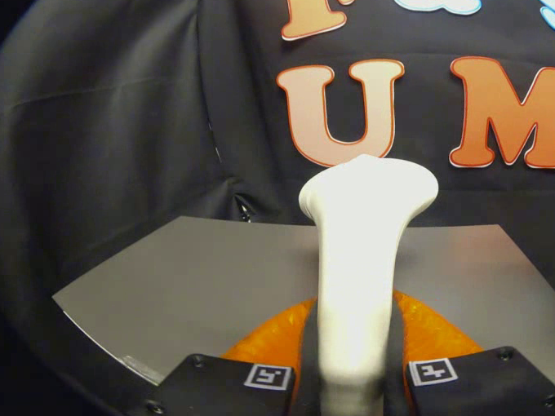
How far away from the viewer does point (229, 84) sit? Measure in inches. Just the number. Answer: 28.3
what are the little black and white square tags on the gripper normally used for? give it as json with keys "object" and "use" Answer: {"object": "black and white square tags", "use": "letting a camera track position and movement"}
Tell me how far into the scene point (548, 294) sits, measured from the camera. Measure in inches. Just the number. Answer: 5.1
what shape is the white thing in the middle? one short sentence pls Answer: it's a long straight stem that flares out into a wider, rounded top.
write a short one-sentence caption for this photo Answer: a gripper with orange fingers and a white object in front of a dark cloth with big letters on it.
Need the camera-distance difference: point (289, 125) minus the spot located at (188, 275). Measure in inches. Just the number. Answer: 17.2
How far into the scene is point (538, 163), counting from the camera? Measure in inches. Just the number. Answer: 16.5
